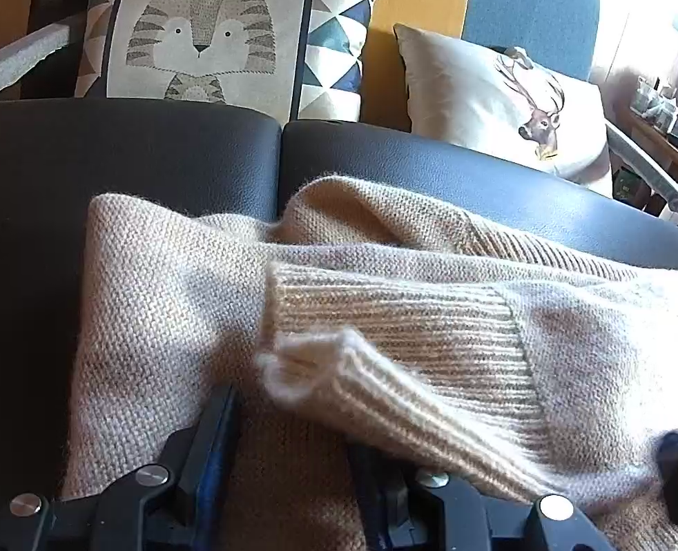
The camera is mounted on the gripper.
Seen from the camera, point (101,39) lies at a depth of 55.4 centimeters.
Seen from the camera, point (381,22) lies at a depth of 70.6 centimeters.
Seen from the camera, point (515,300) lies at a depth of 15.0 centimeters.
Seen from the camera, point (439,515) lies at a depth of 7.2 centimeters.
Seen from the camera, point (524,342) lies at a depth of 13.8 centimeters.
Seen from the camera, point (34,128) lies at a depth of 24.3 centimeters.
